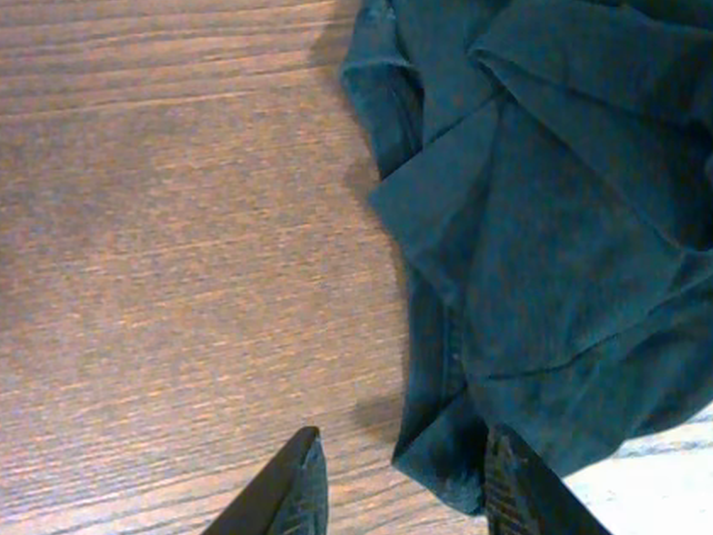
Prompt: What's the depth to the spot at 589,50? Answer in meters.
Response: 0.200 meters

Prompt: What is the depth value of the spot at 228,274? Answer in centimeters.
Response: 20.6 centimeters

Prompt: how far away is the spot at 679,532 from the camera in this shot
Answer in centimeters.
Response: 20.5 centimeters

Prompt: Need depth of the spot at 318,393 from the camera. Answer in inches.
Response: 8.1 inches

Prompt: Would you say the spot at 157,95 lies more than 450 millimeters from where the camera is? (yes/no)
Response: no

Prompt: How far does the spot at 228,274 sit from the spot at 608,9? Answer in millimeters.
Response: 175 millimeters

